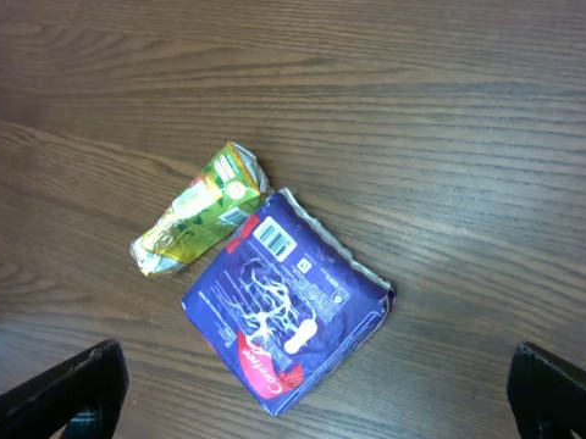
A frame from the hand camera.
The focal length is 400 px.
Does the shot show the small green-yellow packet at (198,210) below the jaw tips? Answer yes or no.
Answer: No.
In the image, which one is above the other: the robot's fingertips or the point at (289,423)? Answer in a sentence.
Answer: The robot's fingertips appear above the point at (289,423) in the image.
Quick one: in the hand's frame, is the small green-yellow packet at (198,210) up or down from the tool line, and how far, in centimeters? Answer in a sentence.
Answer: The TCP, moving up or down in the gripper frame to center on the small green-yellow packet at (198,210), needs to go 5.6cm down.
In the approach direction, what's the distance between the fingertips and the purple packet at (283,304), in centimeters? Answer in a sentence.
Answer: In the gripper's forward direction, the gap from the tips to the purple packet at (283,304) measures 16.3cm.
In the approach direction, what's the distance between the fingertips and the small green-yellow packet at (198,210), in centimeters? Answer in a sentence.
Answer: In the gripper's forward direction, the gap from the tips to the small green-yellow packet at (198,210) measures 21.9cm.
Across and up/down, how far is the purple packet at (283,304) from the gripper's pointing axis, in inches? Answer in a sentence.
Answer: To line the gripper up with the purple packet at (283,304) in its own frame, it should move 0.9in to the left and 4.1in down.
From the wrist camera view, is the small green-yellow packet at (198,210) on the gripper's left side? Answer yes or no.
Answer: Yes
